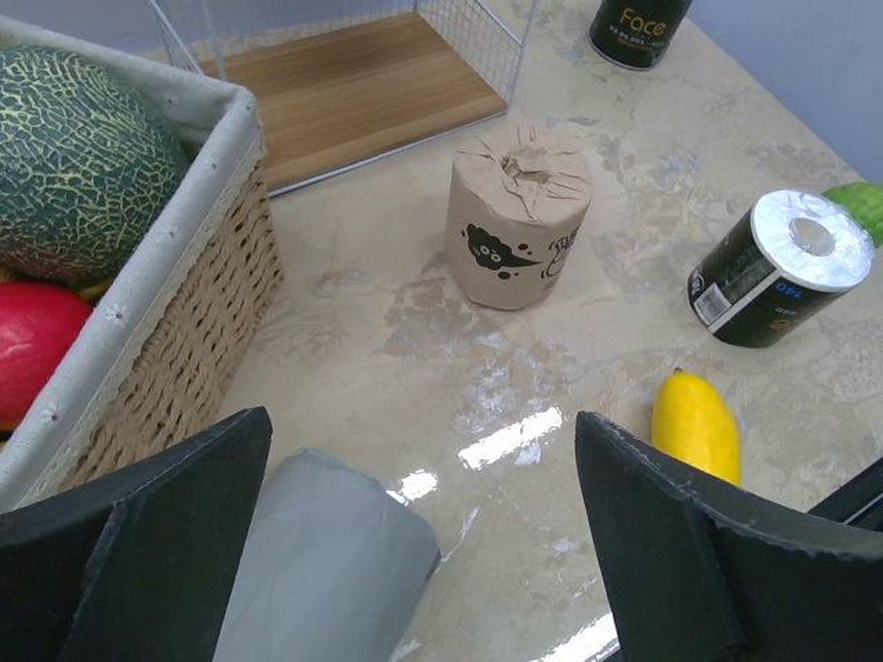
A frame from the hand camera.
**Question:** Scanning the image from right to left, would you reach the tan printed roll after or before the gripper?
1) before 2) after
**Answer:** 1

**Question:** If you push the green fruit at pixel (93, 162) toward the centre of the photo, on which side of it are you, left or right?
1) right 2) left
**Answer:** 2

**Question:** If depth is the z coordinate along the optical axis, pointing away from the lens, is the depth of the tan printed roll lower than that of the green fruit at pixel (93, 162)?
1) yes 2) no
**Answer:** 2

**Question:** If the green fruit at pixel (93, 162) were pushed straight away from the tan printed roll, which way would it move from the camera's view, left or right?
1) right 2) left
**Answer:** 2

